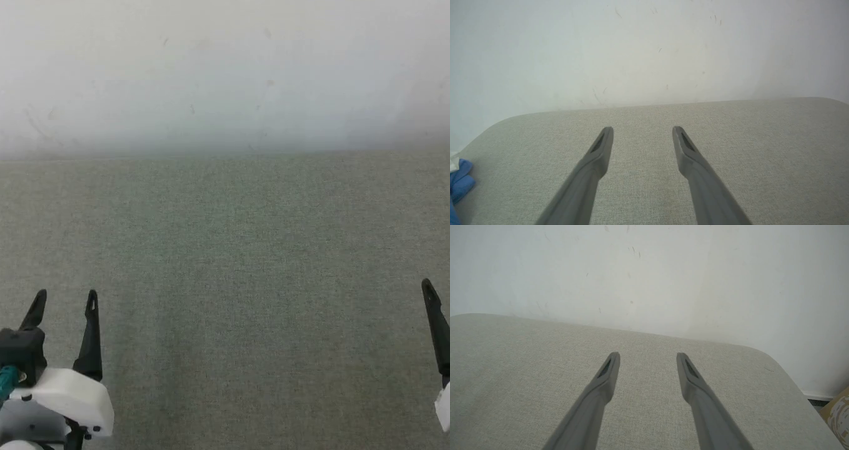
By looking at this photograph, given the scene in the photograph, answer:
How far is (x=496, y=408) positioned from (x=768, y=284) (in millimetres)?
677

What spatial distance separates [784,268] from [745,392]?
1.251ft

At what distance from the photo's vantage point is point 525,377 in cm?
26.5

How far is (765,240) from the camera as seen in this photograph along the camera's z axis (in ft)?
1.259

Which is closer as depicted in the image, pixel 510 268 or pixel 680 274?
pixel 680 274

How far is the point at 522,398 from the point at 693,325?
50.1 centimetres

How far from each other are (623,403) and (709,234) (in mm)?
456

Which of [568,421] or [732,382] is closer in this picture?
[568,421]

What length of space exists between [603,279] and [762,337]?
588 mm

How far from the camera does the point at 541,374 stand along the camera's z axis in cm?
27.3

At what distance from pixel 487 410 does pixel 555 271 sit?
1.513 feet

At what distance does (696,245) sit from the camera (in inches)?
16.34

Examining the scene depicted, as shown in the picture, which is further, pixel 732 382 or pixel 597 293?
pixel 597 293

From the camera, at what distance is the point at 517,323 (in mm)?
434

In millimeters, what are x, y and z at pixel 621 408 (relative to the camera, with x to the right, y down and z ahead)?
(-40, 107, 234)

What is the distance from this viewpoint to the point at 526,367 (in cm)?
28.4

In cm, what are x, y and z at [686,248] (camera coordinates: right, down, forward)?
(10.6, -25.1, 42.1)

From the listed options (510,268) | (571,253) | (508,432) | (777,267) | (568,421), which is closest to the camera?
(568,421)

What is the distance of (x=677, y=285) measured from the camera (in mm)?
482

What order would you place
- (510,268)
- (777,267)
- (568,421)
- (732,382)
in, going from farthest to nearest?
(510,268) > (777,267) > (732,382) > (568,421)

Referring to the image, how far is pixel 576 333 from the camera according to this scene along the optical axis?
1.335 feet

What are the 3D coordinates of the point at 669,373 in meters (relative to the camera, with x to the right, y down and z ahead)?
(0.040, 0.070, 0.305)

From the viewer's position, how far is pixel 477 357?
295mm
